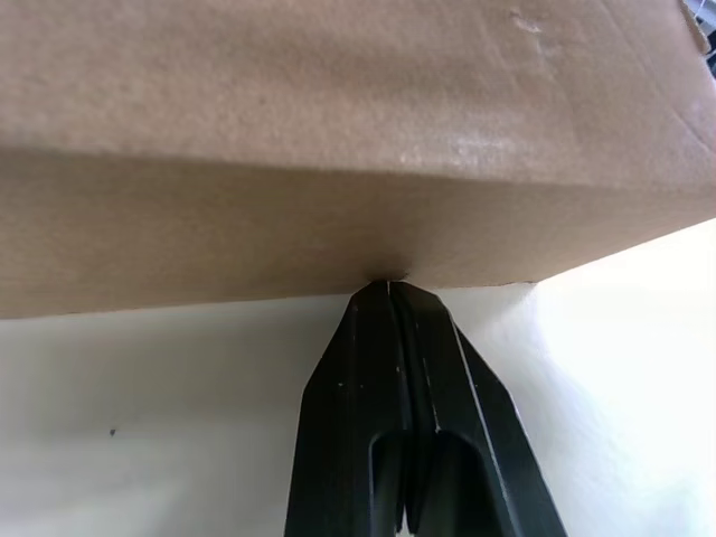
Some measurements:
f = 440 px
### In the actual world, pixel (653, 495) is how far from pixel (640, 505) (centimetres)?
0.7 centimetres

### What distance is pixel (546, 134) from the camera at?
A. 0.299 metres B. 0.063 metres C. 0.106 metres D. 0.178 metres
B. 0.063 metres

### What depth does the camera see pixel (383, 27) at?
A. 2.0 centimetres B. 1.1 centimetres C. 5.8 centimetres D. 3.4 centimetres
C. 5.8 centimetres

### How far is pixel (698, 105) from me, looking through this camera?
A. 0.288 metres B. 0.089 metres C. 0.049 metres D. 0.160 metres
B. 0.089 metres

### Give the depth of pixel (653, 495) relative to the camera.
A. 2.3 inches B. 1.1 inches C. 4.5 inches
C. 4.5 inches

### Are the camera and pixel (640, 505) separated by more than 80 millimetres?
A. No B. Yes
B. Yes

